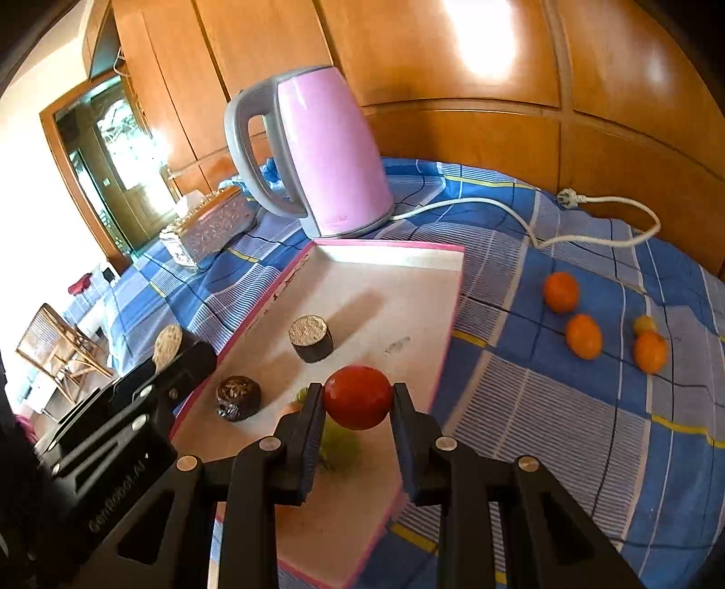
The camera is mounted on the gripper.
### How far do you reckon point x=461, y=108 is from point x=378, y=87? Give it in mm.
154 millimeters

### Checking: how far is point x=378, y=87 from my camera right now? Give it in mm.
370 millimeters

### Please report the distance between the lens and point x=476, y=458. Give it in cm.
6.9 centimeters

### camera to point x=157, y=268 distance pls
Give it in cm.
56.3 centimeters

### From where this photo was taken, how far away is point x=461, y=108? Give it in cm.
32.8 centimeters

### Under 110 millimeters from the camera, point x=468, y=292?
No

